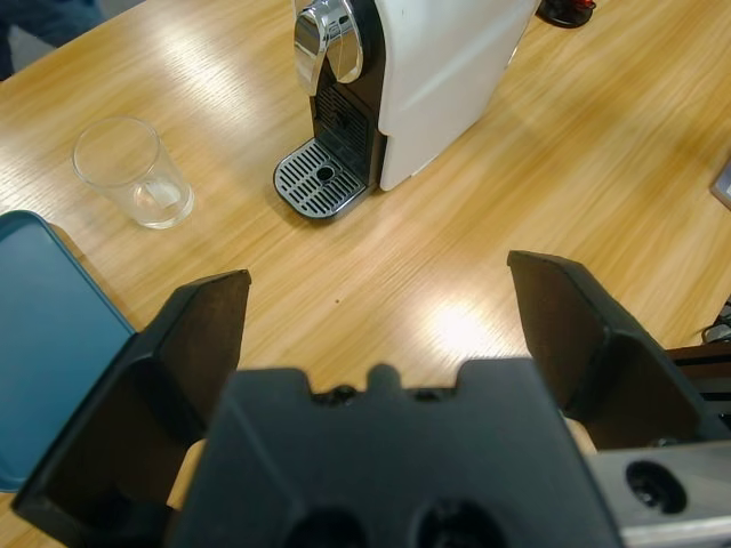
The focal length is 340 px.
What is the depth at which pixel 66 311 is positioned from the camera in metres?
0.33

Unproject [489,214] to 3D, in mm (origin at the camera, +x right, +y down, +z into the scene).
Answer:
(138, -98, 403)

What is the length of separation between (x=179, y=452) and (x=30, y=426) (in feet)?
1.13

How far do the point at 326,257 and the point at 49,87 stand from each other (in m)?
0.39

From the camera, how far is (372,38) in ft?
0.72

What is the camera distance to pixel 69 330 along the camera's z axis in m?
0.32

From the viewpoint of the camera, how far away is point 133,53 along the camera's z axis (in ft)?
1.34

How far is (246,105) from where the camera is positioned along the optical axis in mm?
406

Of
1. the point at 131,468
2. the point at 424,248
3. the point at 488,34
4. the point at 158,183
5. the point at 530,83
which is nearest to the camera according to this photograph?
the point at 131,468

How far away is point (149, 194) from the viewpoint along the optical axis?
30.5 centimetres

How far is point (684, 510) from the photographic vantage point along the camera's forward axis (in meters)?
0.04

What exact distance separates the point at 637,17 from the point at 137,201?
0.77m

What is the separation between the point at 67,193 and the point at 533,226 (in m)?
0.52

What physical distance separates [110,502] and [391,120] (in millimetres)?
283

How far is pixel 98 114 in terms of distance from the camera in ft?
1.25

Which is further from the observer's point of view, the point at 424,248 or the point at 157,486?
the point at 424,248

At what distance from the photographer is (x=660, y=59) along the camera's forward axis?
1.659 feet

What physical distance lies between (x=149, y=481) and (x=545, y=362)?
0.10m

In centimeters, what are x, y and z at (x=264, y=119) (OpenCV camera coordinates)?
(-13.0, -21.1, 40.4)

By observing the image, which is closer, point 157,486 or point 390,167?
point 157,486

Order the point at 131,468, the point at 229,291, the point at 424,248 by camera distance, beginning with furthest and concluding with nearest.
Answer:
the point at 424,248, the point at 229,291, the point at 131,468

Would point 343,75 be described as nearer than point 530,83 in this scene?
Yes

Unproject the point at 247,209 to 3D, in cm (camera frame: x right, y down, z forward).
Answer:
(-13.8, -9.5, 37.2)
